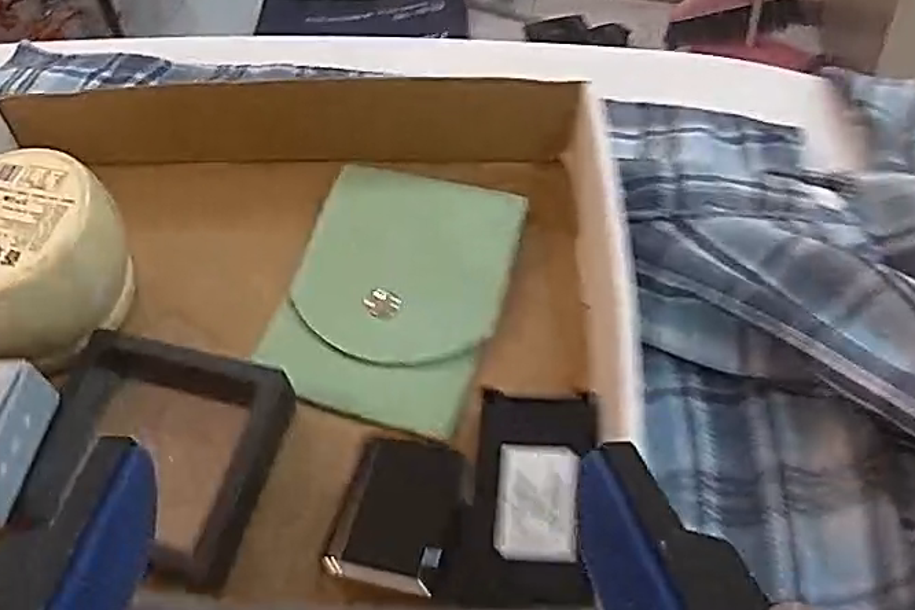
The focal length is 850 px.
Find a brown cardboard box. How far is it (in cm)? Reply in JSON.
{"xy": [617, 268], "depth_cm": 23.1}
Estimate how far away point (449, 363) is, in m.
0.262
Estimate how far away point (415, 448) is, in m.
0.217
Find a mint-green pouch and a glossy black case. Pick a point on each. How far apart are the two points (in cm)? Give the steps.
Mint-green pouch: at (404, 282), depth ≈ 28.1 cm
Glossy black case: at (397, 515), depth ≈ 20.4 cm
Offset in the image plane ≈ 5.5 cm
Depth offset = 28.1 − 20.4 = 7.7 cm
Straight-line distance = √(offset in the image plane² + depth offset²) = √(5.5² + 7.7²) = 9.5 cm
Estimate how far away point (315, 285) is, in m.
0.285
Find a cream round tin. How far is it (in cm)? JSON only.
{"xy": [26, 254], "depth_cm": 25.2}
